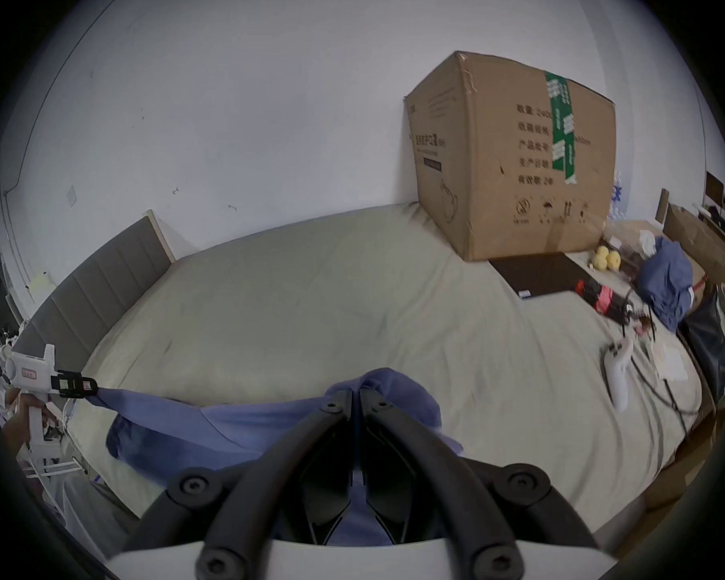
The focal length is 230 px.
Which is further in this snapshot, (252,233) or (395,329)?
(252,233)

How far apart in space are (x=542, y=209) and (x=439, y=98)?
0.381 m

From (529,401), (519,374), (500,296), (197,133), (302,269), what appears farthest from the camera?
(197,133)

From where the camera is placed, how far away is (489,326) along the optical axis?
36.1 cm

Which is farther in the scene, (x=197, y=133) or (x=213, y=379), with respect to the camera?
(x=197, y=133)

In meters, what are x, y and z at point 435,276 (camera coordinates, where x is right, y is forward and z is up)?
(0.167, 0.505, 0.031)

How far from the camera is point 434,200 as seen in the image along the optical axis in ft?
2.401

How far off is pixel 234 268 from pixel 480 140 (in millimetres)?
848

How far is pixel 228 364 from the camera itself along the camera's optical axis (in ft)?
1.278

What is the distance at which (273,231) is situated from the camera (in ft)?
3.324

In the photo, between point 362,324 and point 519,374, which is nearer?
point 519,374

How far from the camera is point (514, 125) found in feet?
1.072

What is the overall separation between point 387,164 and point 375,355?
89.0 cm

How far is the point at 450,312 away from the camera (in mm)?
406

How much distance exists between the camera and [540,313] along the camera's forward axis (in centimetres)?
35.3

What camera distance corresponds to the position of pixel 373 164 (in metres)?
0.934

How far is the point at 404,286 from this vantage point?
1.623 ft

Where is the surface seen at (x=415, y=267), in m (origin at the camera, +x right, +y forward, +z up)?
(0.131, 0.551, 0.056)

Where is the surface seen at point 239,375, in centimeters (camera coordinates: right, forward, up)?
(-22.8, 36.4, -15.9)

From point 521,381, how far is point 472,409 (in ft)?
0.296

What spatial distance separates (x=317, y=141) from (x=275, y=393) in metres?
0.986

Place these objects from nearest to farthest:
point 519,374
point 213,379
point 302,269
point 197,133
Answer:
point 519,374, point 213,379, point 302,269, point 197,133

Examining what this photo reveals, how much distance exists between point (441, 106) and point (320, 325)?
610mm
